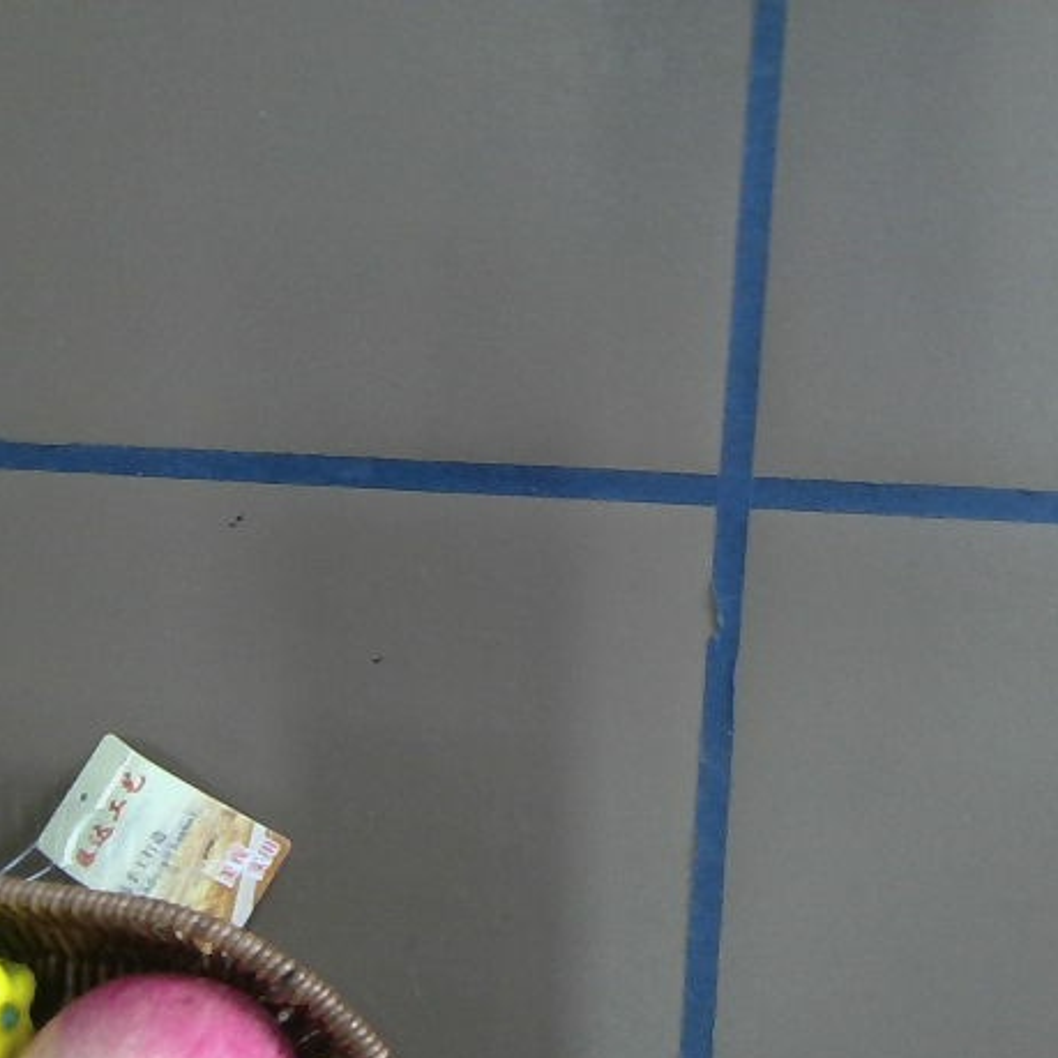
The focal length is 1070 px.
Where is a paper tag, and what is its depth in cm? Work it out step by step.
Location: (132, 830)
Edges: (69, 791), (253, 902)
Size in pixels = sqrt((253 - 69)^2 + (902 - 791)^2) = 215 px
Actual size: about 7.0 cm
Distance = focal length * actual size / size in pixels = 1070 * 7.0 / 215 = 34.8 cm
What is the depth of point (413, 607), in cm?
34.1
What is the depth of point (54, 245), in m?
0.35
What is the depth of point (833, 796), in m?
0.33
